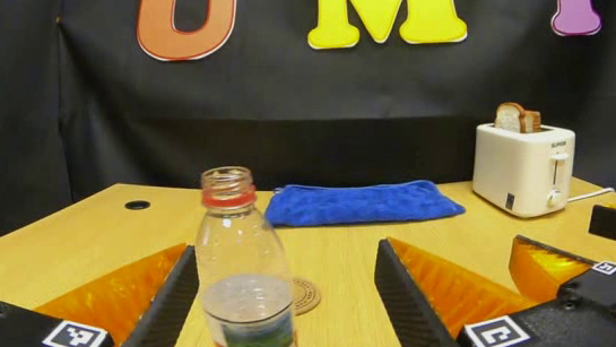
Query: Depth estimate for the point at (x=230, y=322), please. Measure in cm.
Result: 17.6 cm.
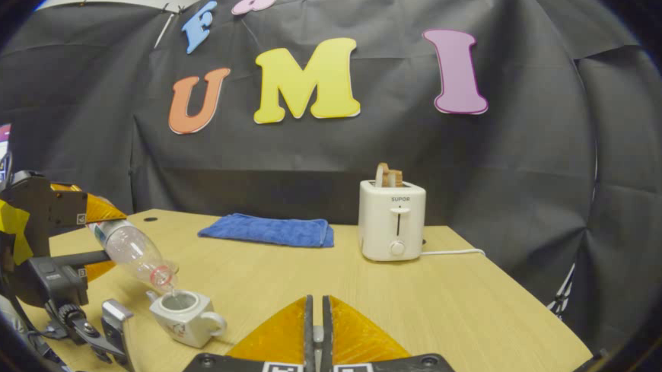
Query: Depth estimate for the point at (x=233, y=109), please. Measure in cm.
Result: 85.2 cm.
